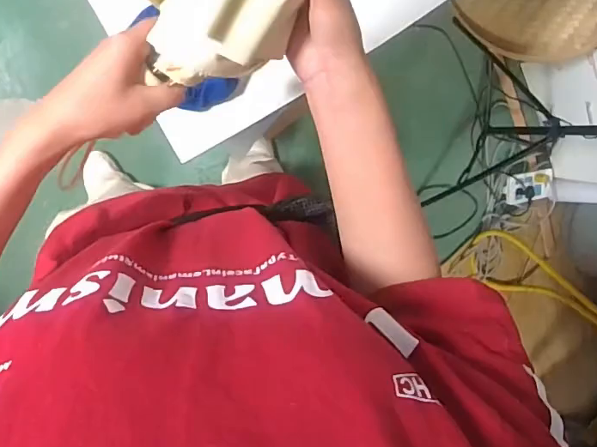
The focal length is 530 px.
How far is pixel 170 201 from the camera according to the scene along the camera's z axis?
1.593ft

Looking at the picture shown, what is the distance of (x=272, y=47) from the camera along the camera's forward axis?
1.119 feet

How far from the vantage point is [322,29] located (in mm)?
332

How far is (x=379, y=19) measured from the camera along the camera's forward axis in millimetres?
640

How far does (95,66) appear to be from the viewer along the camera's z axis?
0.318 meters

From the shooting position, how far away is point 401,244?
1.293ft

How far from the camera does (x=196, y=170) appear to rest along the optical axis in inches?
50.49
